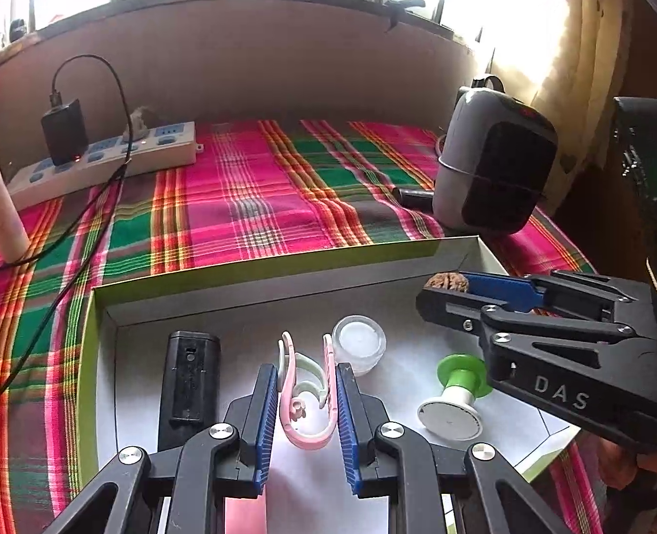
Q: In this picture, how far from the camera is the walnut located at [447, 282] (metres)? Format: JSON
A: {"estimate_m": 0.159}
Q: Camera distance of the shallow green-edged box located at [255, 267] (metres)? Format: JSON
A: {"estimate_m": 0.147}
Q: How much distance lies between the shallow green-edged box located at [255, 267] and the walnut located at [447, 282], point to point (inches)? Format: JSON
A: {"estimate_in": 4.1}
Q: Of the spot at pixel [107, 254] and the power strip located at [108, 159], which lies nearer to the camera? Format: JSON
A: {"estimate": "spot at pixel [107, 254]"}
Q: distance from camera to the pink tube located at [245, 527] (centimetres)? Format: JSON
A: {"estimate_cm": 7.1}
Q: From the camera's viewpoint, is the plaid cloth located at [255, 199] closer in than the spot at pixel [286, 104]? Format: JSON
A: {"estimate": true}
